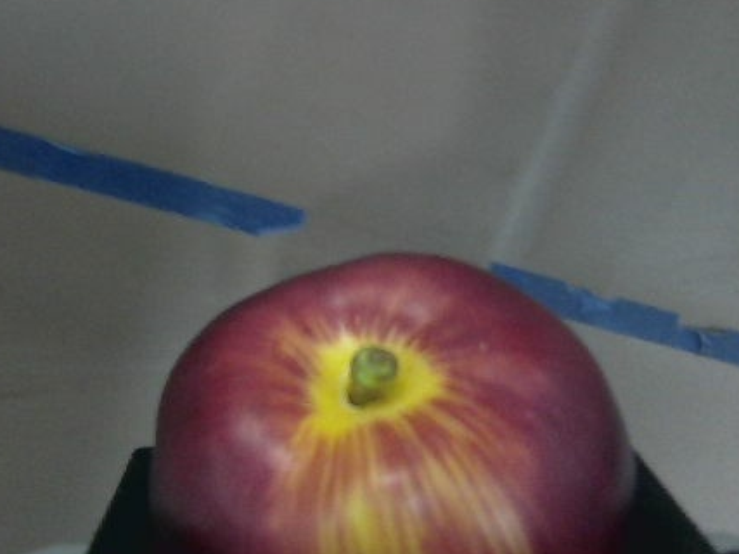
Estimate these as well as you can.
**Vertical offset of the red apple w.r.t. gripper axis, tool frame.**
2 centimeters up

